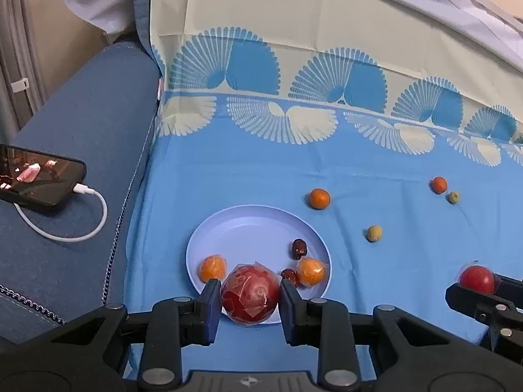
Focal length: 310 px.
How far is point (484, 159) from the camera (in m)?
0.728
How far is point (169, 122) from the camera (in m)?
0.681
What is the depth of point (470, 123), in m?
0.804
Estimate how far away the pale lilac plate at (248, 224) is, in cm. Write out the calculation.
Physical size ≈ 20.4 cm
Edges: (187, 246), (329, 254)
Apparent size = sqrt((329 - 187)^2 + (254 - 246)^2) = 142 px
Depth = focal length * physical size / apparent size = 310 * 20.4 / 142 = 44.5 cm
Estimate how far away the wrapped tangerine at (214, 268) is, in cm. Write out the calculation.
Physical size ≈ 3.6 cm
Edges: (199, 268), (226, 268)
Apparent size = 226 - 199 = 27 px
Depth = focal length * physical size / apparent size = 310 * 3.6 / 27 = 41.3 cm
